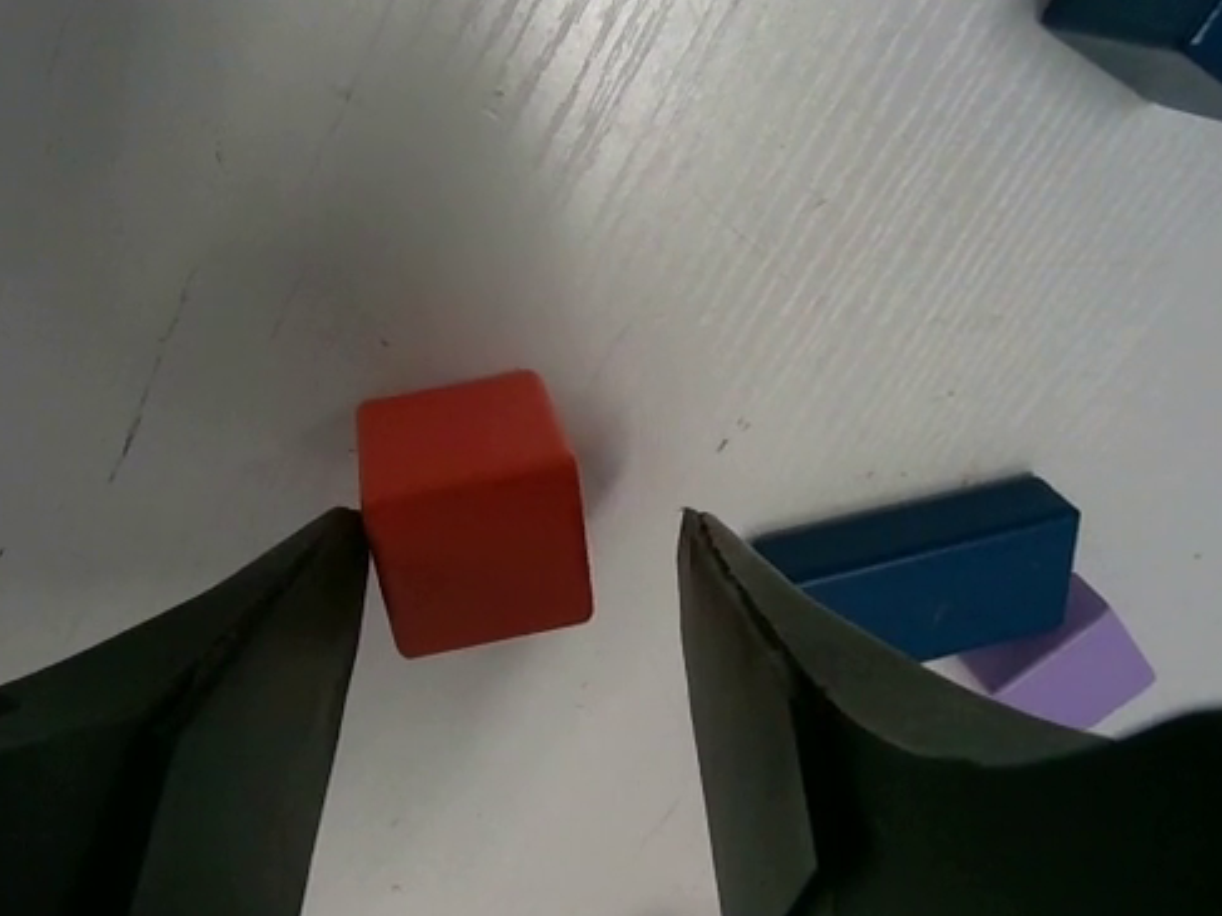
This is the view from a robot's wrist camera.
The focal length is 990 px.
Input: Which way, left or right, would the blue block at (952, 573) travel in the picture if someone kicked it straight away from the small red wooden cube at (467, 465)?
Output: right
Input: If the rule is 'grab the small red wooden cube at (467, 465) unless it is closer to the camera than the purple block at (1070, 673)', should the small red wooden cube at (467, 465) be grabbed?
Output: no
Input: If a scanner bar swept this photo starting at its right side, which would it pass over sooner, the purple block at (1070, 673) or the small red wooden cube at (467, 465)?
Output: the purple block
